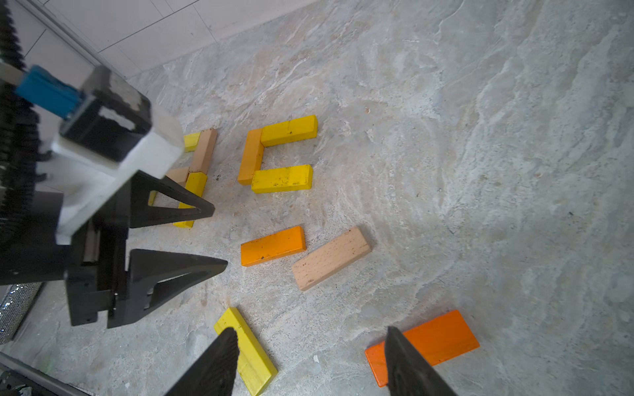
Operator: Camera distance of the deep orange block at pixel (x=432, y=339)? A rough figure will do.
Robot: I'd say 19 cm.
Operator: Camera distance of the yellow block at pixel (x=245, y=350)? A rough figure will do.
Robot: I'd say 25 cm.
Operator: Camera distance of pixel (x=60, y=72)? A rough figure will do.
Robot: I'd say 60 cm.
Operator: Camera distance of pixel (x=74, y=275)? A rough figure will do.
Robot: I'd say 14 cm.
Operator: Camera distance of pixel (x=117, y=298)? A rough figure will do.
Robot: I'd say 16 cm.
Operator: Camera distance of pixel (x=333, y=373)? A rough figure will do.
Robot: I'd say 22 cm.
